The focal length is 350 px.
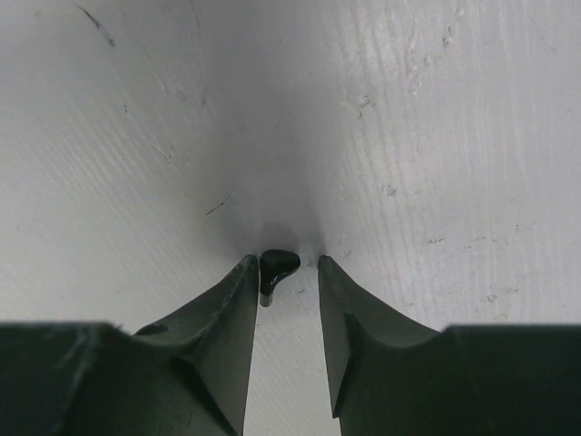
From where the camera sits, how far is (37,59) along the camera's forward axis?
0.363ft

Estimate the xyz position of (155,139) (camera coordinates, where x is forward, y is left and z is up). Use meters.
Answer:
(0.124, 0.048, 0.029)

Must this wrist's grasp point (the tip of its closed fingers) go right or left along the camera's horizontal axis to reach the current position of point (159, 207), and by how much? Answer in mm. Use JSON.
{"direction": "left", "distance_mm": 51}

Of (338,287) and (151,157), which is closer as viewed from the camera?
(338,287)

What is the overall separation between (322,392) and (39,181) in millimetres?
175

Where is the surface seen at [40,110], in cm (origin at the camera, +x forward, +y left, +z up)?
(11.9, 8.5, 3.7)

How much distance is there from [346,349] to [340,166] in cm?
7.4

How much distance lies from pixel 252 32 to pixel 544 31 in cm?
9.0

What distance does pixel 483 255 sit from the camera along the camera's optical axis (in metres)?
0.15

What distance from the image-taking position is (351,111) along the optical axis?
0.395 feet

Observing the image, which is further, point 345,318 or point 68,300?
point 68,300

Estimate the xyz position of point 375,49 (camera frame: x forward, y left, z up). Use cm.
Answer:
(11.1, -2.6, 5.4)

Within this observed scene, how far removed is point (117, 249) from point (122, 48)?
0.259ft

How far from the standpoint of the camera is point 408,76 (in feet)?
0.38

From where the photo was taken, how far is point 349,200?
0.452 feet

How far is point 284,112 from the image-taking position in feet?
0.40

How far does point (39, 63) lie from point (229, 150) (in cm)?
6.5

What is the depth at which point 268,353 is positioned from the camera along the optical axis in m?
0.18

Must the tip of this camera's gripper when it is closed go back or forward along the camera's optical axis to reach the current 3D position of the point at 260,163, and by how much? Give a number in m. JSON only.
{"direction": "back", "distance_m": 0.020}

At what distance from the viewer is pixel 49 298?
161 mm

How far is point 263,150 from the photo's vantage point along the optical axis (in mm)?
127

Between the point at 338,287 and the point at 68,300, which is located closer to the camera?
the point at 338,287

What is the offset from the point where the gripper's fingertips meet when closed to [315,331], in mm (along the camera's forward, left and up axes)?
(26, -13, -37)

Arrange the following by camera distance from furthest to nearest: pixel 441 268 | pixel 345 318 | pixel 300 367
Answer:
pixel 300 367 > pixel 441 268 > pixel 345 318

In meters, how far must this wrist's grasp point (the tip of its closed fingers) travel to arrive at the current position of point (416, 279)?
0.06

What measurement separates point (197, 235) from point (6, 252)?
3.25 inches

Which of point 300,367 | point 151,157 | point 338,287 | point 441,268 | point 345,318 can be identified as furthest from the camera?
point 300,367
